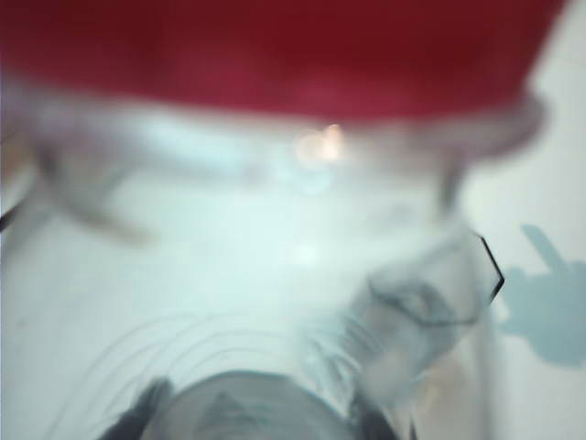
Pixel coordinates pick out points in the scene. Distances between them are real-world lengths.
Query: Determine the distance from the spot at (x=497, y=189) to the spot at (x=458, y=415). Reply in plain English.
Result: Straight-line distance, the spot at (x=497, y=189) to the spot at (x=458, y=415): 24.3 cm.
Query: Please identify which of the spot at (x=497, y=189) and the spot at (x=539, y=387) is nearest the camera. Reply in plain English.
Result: Between the spot at (x=497, y=189) and the spot at (x=539, y=387), the lens is nearest to the spot at (x=539, y=387).
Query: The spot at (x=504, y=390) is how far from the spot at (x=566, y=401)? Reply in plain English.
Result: Straight-line distance, the spot at (x=566, y=401) to the spot at (x=504, y=390): 4.4 cm.
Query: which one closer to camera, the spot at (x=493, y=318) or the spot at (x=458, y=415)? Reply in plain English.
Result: Checking the spot at (x=493, y=318) against the spot at (x=458, y=415), the one with less depth is the spot at (x=458, y=415).
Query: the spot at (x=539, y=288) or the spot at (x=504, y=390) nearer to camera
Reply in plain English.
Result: In the comparison between the spot at (x=539, y=288) and the spot at (x=504, y=390), the closer to the camera is the spot at (x=504, y=390).
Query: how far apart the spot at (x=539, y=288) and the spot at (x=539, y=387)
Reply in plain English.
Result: In the real scene, the spot at (x=539, y=288) and the spot at (x=539, y=387) are separated by 9.0 cm, point to point.
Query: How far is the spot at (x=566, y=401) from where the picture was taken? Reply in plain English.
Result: The spot at (x=566, y=401) lies at roughly 29.3 cm from the camera.
